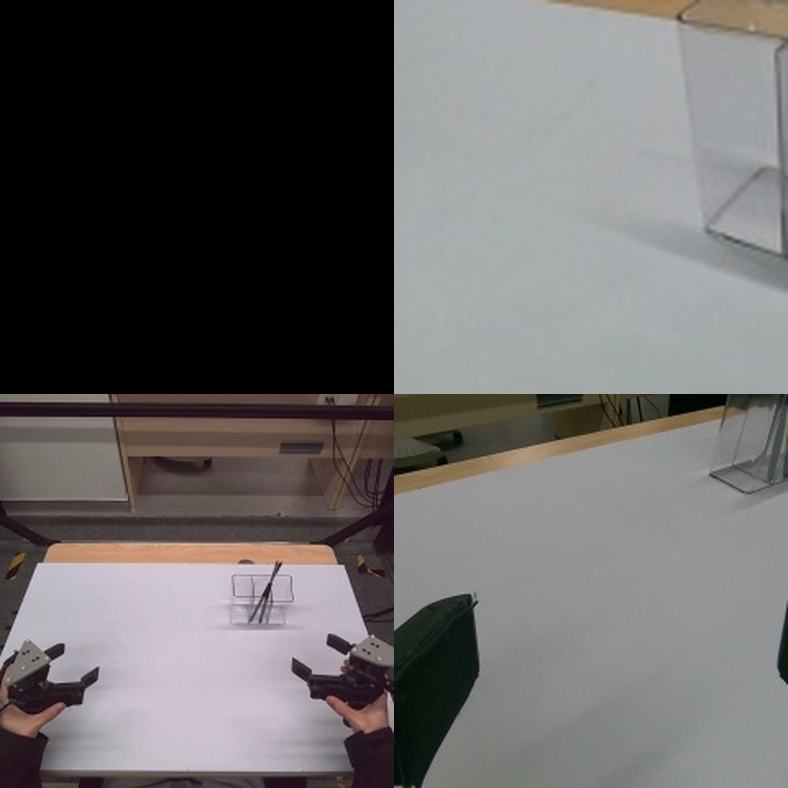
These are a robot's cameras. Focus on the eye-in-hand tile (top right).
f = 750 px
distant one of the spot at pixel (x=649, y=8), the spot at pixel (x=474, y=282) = the spot at pixel (x=649, y=8)
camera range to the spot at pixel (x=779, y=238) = 29.8 cm
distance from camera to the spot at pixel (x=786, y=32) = 30.0 cm
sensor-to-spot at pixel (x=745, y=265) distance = 30.5 cm
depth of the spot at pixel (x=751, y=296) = 29.1 cm
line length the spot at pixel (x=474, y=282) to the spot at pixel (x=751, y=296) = 12.0 cm
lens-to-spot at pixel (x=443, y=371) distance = 28.8 cm
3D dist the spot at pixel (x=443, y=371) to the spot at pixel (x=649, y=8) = 39.5 cm
